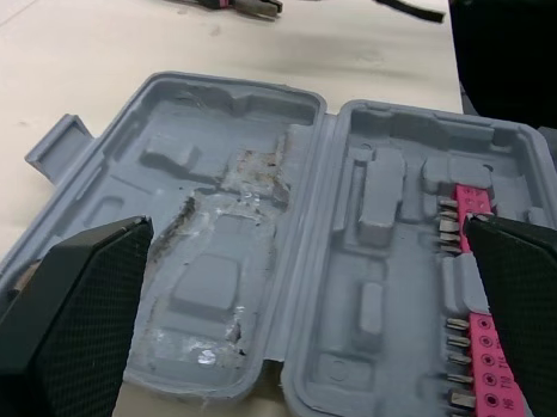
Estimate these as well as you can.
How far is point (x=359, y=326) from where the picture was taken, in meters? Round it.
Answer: 0.20 m
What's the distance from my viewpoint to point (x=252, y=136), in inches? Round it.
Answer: 12 in
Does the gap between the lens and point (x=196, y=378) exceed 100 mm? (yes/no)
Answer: Yes
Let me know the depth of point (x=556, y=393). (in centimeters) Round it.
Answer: 7 cm
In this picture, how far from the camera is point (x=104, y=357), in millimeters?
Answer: 74 mm
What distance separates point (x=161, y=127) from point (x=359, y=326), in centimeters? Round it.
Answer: 18 cm
